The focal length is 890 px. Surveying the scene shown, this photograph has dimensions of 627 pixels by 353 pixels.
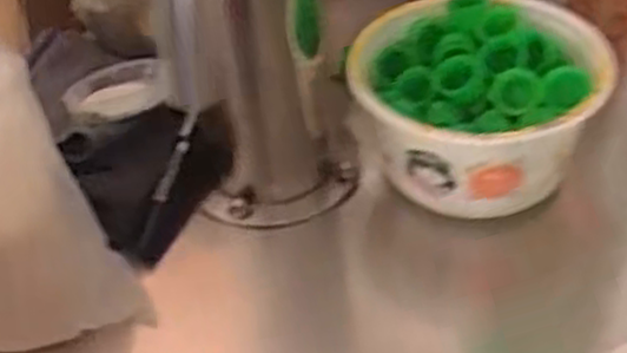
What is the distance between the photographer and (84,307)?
1.910 feet

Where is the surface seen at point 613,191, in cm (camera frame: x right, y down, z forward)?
(21.2, 1.0, 65.7)

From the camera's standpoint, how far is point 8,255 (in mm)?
531

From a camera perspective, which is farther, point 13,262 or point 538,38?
point 538,38

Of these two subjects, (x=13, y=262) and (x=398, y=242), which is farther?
(x=398, y=242)

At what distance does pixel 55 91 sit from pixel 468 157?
0.33m

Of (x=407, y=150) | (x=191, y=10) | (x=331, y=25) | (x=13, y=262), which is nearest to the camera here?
(x=13, y=262)

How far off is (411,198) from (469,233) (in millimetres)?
51

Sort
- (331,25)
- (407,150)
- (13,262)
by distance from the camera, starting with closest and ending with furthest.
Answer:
1. (13,262)
2. (407,150)
3. (331,25)

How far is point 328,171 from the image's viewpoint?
2.272 ft

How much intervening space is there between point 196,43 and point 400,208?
0.21 meters

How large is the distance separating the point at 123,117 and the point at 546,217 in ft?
1.04

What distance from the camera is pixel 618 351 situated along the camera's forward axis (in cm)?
48.3

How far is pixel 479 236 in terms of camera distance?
26.37 inches

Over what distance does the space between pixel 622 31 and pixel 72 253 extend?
0.54 meters

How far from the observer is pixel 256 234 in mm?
665

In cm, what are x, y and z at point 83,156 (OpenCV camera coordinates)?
(-17.1, -1.5, 64.6)

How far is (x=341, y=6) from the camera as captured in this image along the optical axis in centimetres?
90.9

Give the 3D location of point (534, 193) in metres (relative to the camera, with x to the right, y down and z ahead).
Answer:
(0.152, 0.011, 0.634)

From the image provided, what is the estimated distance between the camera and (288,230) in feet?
2.19

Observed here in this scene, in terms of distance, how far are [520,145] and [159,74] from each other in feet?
0.93

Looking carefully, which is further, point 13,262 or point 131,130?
point 131,130

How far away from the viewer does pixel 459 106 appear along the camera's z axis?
0.63 m
